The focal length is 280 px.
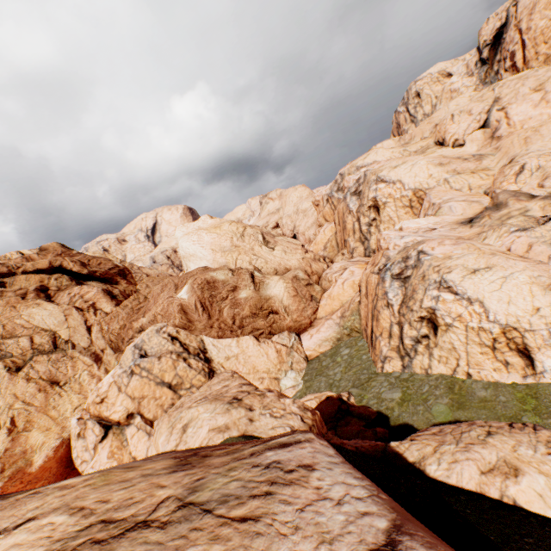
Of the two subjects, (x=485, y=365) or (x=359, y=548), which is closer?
(x=359, y=548)

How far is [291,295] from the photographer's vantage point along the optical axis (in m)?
32.7

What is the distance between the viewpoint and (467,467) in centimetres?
484

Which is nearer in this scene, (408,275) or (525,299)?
(525,299)

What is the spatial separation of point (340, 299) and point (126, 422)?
24.4 metres

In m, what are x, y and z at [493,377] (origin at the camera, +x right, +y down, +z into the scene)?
(12.16, 5.68, 15.35)

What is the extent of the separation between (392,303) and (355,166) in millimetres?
43195

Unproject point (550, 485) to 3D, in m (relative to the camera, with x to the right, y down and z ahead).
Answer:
(4.30, 3.28, 4.31)

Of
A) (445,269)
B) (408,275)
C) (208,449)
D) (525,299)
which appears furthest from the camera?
(408,275)

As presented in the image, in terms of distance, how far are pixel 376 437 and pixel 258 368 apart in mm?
14592

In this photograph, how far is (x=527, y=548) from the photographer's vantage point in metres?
3.10

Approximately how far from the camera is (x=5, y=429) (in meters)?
22.6

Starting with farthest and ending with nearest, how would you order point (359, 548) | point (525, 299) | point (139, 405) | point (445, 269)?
point (139, 405), point (445, 269), point (525, 299), point (359, 548)

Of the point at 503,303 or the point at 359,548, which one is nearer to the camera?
the point at 359,548

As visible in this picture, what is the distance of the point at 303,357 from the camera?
29.6 meters

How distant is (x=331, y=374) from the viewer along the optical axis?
80.9 feet

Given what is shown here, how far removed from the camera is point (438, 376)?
1777 cm

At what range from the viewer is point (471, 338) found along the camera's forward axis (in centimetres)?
1592

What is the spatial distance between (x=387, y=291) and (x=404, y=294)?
3.82 feet

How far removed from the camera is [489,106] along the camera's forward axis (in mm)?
40656

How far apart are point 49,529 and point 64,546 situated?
1.34 ft

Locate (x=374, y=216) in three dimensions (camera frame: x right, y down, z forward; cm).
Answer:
(1449, -867, 4050)

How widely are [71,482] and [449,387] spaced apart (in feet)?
61.9
